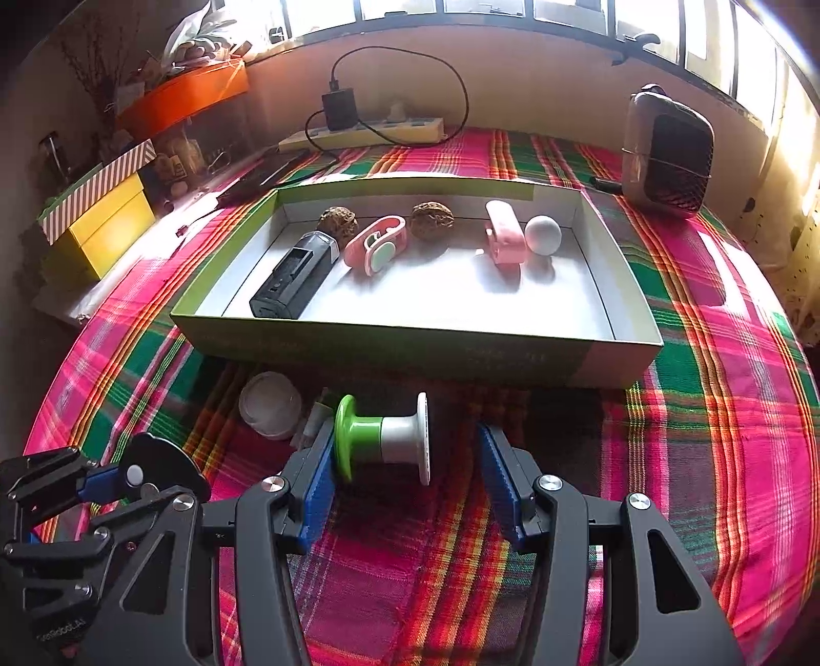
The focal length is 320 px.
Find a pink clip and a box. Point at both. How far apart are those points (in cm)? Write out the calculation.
Pink clip: at (374, 246), depth ≈ 18.1 cm
Box: at (570, 317), depth ≈ 15.8 cm
Offset across the image ≈ 11.8 cm
Depth offset = 18.1 − 15.8 = 2.3 cm
Straight-line distance = √(offset across the image² + depth offset²) = √(11.8² + 2.3²) = 12.0 cm
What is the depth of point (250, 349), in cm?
14.4
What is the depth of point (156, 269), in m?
0.248
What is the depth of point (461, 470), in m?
0.117
